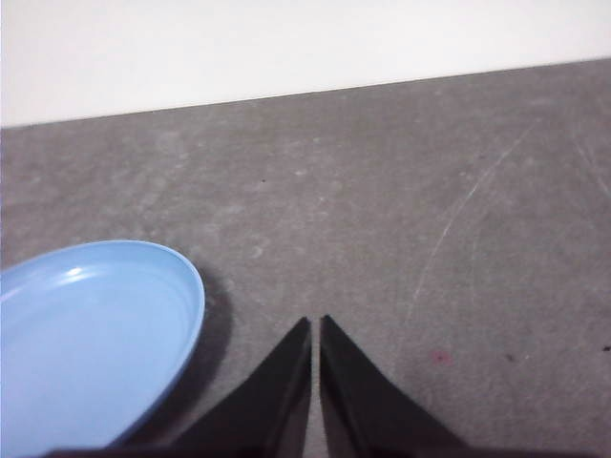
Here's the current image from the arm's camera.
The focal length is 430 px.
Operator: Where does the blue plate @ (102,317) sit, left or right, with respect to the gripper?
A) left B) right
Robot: A
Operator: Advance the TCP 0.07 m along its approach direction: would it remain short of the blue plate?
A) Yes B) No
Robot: A
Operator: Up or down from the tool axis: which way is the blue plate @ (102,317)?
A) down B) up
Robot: A
